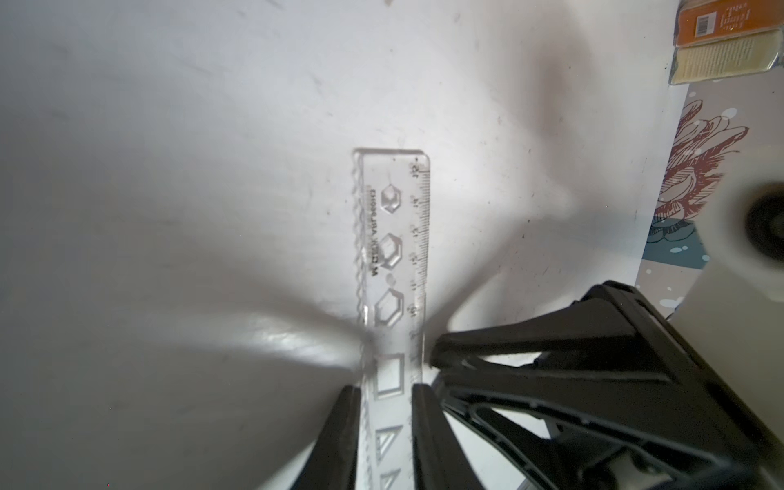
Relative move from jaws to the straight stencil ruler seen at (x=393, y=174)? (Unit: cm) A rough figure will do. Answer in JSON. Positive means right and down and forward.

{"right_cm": 0, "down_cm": -7, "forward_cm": 2}

